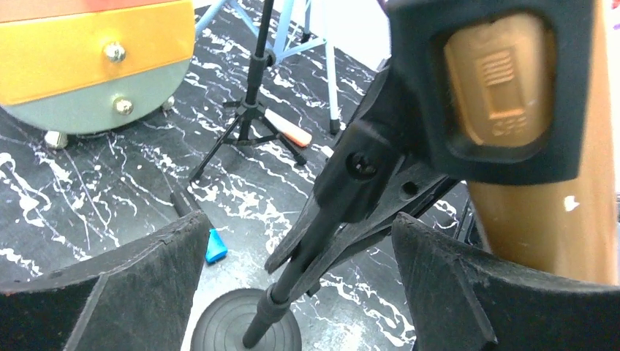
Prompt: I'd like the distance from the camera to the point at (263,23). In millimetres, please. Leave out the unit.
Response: 343

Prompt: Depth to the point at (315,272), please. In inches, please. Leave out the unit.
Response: 6.7

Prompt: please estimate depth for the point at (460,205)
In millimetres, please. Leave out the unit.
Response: 552

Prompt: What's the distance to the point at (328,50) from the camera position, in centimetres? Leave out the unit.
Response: 50.2

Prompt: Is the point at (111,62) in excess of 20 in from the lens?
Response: No

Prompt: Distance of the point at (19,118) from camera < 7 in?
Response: No

